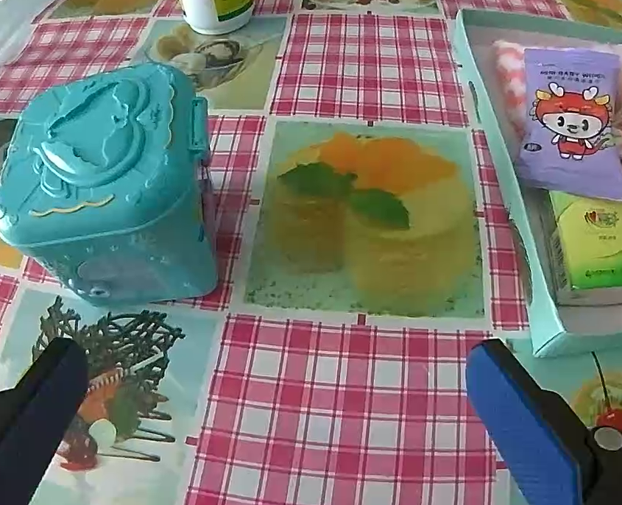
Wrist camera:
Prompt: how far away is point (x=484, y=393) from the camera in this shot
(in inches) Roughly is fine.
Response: 4 inches or so.

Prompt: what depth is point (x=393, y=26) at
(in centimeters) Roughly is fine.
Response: Depth: 30 centimeters.

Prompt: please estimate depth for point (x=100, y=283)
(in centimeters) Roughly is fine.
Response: Its depth is about 17 centimeters.

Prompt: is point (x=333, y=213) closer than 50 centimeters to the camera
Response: yes

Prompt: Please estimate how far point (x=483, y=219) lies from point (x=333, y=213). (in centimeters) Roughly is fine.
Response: Approximately 8 centimeters.

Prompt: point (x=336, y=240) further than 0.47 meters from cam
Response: no

